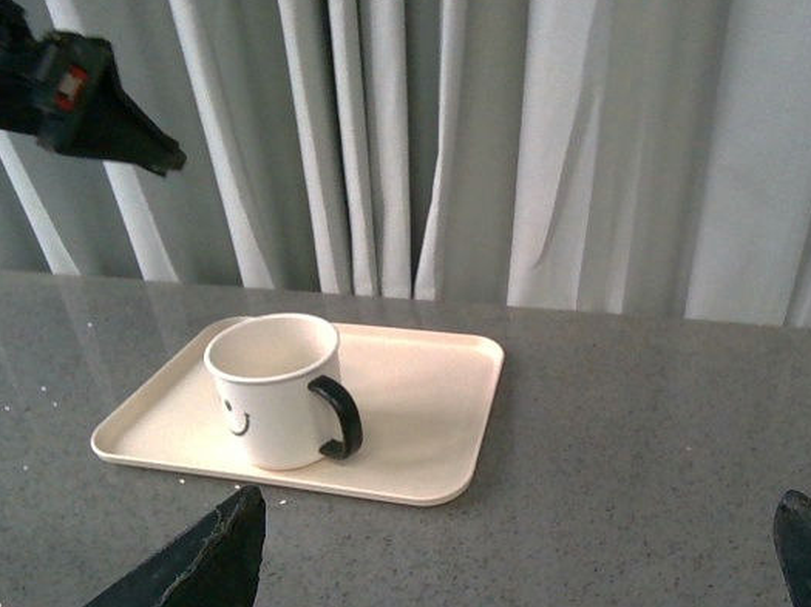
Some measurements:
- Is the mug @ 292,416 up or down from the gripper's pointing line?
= down
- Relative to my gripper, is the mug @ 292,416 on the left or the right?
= left
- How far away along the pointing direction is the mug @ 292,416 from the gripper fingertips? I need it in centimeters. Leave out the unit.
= 28.1
